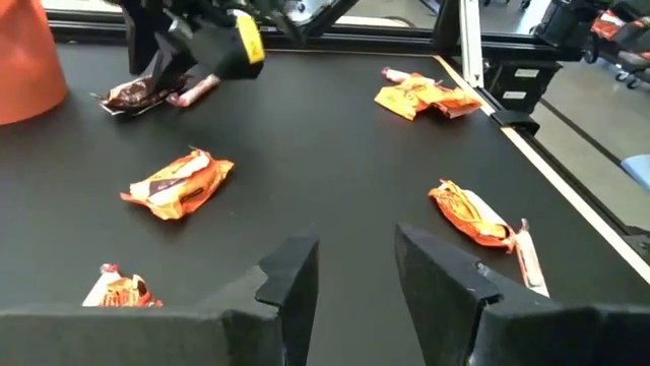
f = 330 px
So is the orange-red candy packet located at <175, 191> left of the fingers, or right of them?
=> left
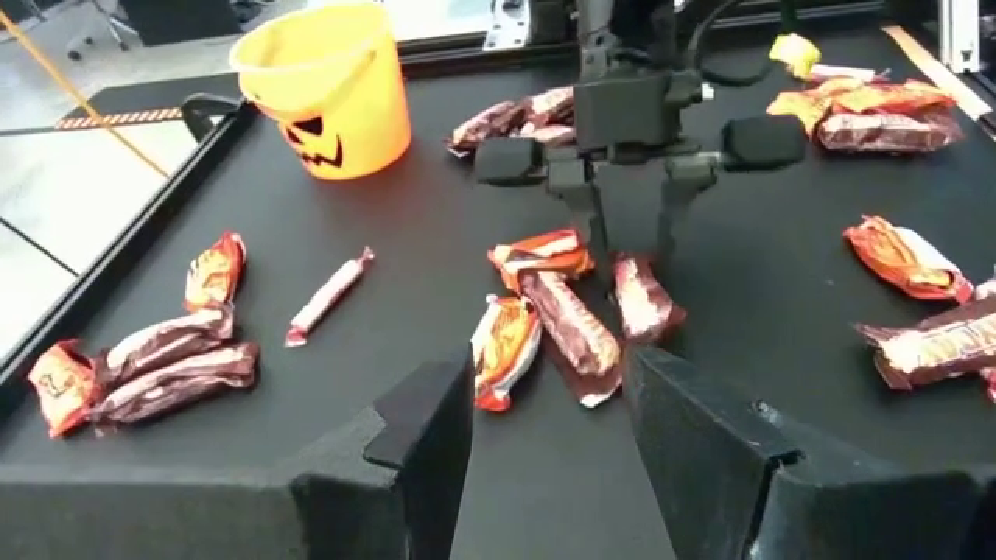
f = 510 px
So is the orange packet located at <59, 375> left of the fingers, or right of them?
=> left
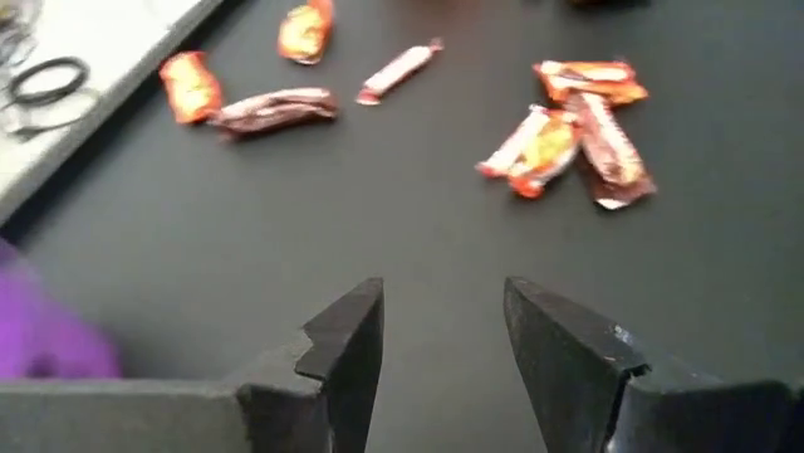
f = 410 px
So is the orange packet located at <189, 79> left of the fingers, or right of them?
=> left
